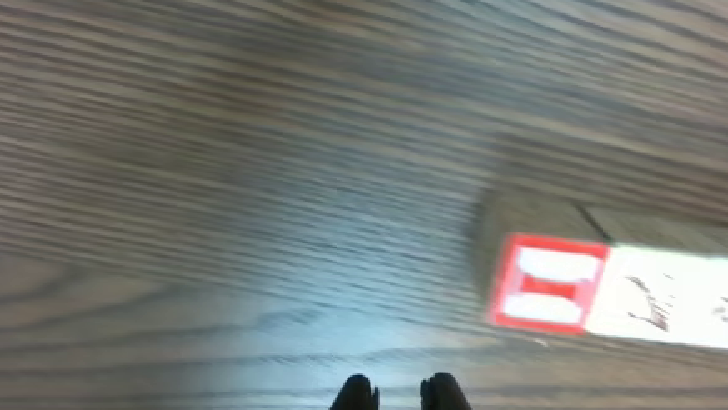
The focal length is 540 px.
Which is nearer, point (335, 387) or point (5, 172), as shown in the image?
point (5, 172)

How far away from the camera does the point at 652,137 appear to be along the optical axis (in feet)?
0.54

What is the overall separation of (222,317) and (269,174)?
57 mm

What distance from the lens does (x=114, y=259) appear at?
183 millimetres

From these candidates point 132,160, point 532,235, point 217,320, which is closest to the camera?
point 532,235

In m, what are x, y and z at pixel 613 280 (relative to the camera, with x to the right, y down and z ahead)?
(0.071, 0.021, 0.149)

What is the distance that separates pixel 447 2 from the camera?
0.491 ft

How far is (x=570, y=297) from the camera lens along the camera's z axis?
0.15 m

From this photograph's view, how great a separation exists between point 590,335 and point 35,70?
19.9 cm

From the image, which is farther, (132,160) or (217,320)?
(217,320)

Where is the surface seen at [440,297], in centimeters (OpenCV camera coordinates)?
(2.7, 3.2, 18.7)

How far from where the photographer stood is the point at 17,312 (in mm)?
192

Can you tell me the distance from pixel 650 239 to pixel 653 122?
3.7cm

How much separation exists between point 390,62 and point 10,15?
0.348ft

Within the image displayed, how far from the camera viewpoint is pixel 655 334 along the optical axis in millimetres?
155

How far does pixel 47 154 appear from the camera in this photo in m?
0.17

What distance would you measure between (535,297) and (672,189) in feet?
0.21

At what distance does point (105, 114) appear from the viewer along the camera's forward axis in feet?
0.54

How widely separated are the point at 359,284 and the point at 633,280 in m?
0.09

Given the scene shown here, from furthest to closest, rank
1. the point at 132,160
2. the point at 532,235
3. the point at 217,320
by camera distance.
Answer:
the point at 217,320
the point at 132,160
the point at 532,235

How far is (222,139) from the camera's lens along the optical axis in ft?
0.55

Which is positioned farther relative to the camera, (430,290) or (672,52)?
(430,290)

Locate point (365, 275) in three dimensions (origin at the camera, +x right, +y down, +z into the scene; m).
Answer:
(0.001, 0.024, 0.184)
